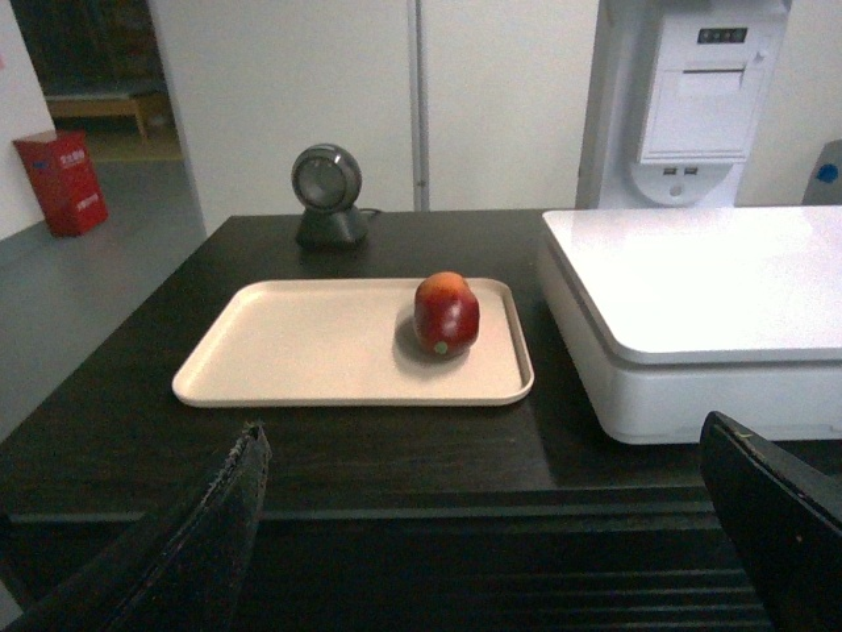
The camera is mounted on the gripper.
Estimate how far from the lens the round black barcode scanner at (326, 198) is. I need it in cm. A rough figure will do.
Maybe 71 cm.

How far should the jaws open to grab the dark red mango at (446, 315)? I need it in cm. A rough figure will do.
I'd say 6 cm.

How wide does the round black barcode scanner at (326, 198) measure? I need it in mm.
It measures about 81 mm.

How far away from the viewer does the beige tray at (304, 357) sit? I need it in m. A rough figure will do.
0.49 m or so.

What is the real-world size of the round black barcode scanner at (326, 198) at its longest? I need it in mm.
It's 138 mm long.

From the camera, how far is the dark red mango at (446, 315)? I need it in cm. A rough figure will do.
The dark red mango at (446, 315) sits about 46 cm away.

